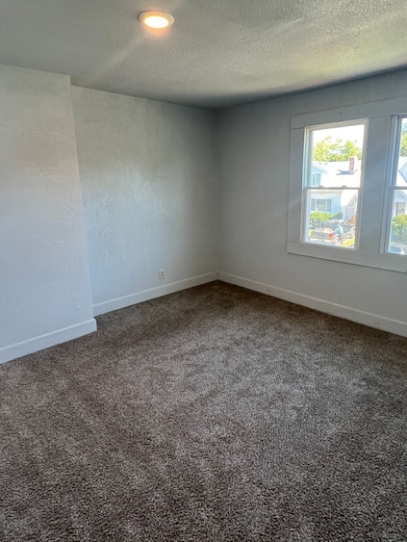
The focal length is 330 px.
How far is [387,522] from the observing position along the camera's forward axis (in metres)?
1.57

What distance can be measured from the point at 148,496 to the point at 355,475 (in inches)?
42.5

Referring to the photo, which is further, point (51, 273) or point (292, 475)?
point (51, 273)

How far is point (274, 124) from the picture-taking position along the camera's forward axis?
384cm

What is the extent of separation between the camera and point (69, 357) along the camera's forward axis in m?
3.00

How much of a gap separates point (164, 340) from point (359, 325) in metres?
2.03

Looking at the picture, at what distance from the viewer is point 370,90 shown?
2997 millimetres

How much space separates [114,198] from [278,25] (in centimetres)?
246

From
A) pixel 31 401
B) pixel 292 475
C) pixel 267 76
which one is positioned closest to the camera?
pixel 292 475

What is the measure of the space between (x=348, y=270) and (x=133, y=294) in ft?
8.34

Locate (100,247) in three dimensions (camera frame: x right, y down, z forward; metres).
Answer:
(-1.17, -0.28, 3.74)

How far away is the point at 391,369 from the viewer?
8.88 ft

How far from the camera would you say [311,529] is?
1553mm

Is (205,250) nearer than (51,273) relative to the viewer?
No

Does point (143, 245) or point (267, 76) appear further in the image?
point (143, 245)

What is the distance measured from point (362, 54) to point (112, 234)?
2.96 m

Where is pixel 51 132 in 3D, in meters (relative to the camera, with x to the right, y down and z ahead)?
(-1.36, -1.25, 2.87)

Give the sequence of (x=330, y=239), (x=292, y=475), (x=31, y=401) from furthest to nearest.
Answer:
1. (x=330, y=239)
2. (x=31, y=401)
3. (x=292, y=475)

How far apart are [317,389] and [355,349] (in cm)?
74

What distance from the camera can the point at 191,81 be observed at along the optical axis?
3.03 m

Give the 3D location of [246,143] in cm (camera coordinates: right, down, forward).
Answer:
(57, -169, 420)

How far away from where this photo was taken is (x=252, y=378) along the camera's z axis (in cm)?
264

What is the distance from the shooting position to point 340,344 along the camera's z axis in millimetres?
3111
